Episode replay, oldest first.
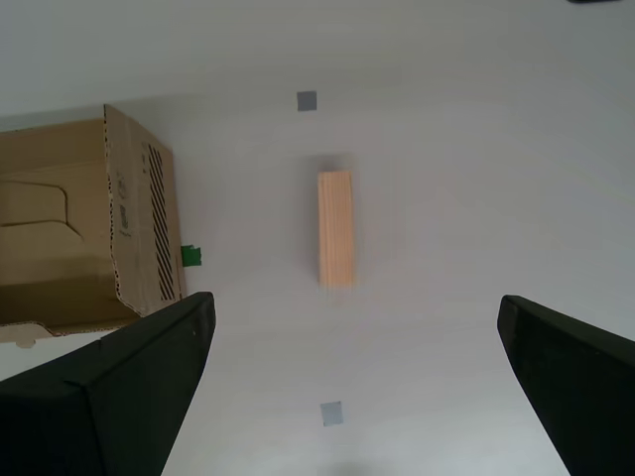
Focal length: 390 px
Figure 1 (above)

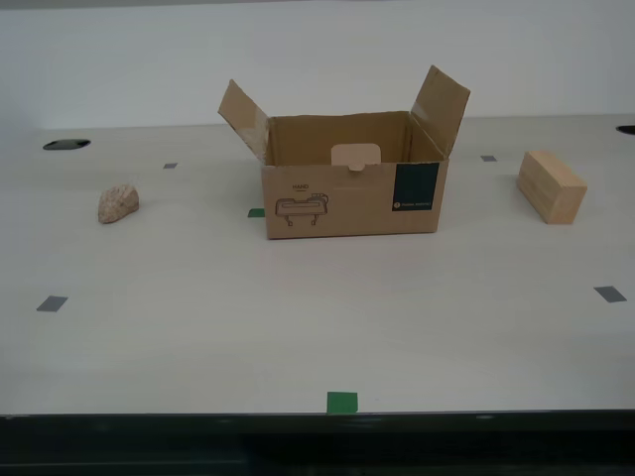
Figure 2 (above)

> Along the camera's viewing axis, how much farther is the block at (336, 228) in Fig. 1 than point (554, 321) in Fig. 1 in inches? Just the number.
12.5
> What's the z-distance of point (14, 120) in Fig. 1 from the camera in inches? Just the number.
19.1
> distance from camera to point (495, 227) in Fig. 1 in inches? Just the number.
18.2
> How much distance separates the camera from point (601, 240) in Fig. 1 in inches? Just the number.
18.1
